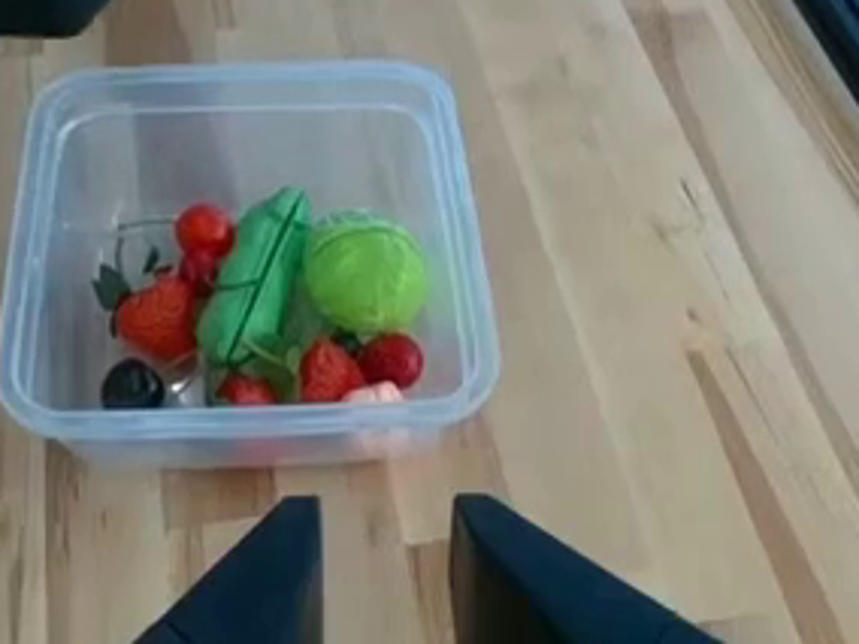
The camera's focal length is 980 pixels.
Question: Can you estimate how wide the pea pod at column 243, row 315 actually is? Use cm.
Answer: Looks like 3.0cm.

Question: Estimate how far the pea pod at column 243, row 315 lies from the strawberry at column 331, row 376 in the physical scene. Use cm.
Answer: Roughly 4.2cm.

